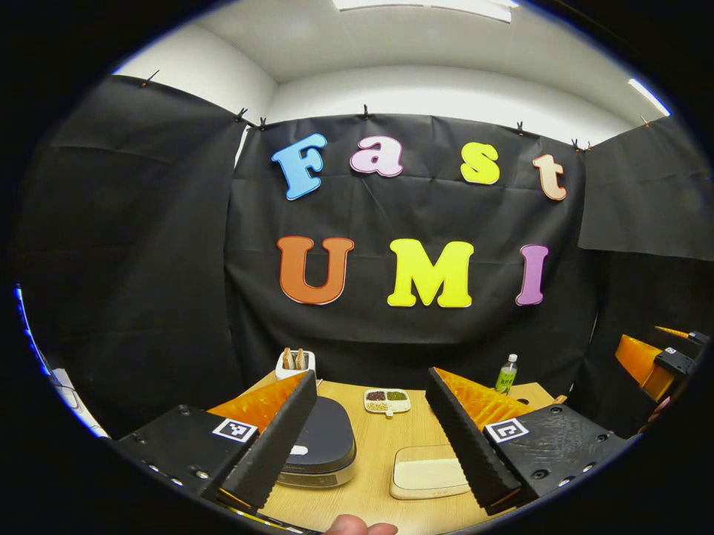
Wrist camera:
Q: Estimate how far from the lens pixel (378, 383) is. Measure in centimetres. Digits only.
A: 84.5
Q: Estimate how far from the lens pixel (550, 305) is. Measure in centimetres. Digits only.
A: 72.9
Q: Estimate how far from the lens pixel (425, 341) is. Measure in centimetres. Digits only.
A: 84.1
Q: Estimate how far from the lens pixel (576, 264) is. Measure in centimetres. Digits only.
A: 69.9
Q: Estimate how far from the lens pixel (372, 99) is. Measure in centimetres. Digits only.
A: 94.4
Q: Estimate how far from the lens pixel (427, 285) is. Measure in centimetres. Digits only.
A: 87.0
